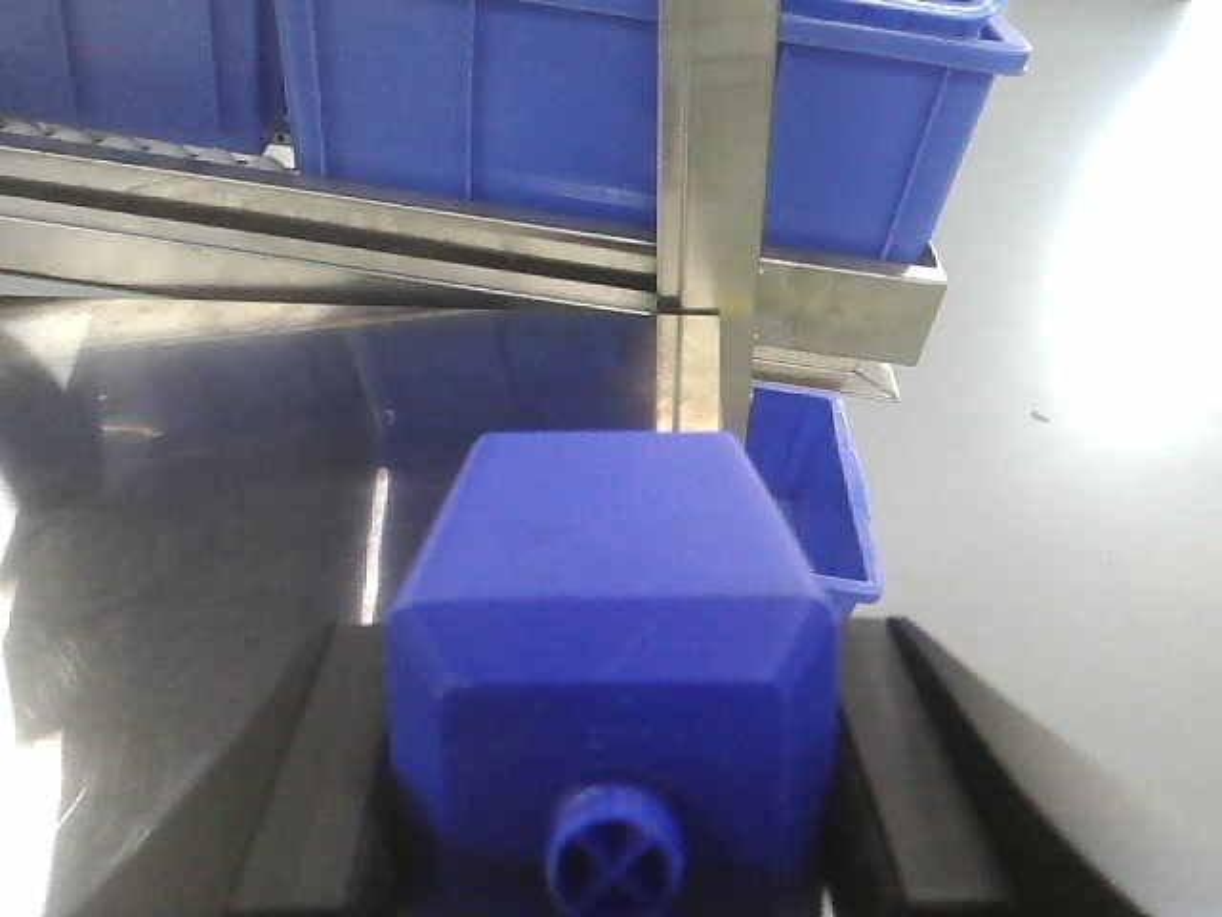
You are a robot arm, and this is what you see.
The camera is 30 centimeters above the table.
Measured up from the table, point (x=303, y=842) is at 24 centimeters.
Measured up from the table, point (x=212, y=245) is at 3 centimeters.
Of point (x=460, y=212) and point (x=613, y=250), point (x=613, y=250) is lower.
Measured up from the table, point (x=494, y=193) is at 5 centimeters.
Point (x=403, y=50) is 14 centimeters above the table.
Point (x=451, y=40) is 15 centimeters above the table.
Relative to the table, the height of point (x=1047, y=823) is 24 centimeters.
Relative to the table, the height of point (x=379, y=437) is 0 centimeters.
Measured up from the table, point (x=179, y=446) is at 0 centimeters.
